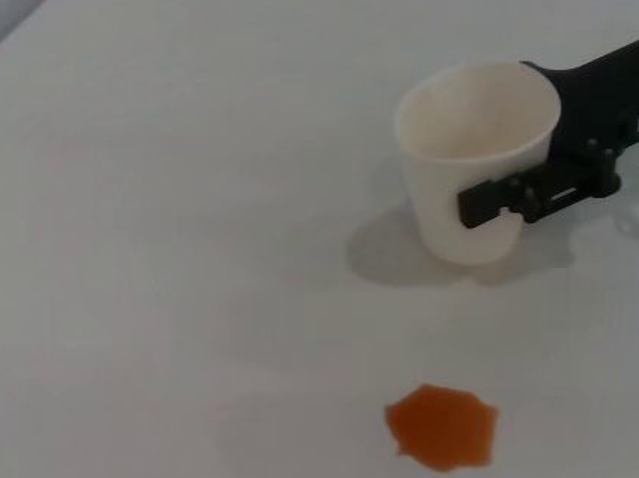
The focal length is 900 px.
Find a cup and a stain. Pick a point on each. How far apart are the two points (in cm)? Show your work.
Cup: at (475, 161), depth ≈ 40.7 cm
Stain: at (440, 428), depth ≈ 39.9 cm
Difference in the image plane ≈ 12.0 cm
Depth difference = 40.7 - 39.9 = 0.8 cm
Straight-line distance = sqrt(difference in the image plane^2 + depth difference^2) = sqrt(12.0^2 + 0.8^2) = 12.0 cm
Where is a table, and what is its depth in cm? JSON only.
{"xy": [100, 404], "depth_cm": 40.6}
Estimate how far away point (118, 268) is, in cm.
47.2
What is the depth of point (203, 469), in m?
0.38
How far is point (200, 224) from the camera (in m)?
0.50
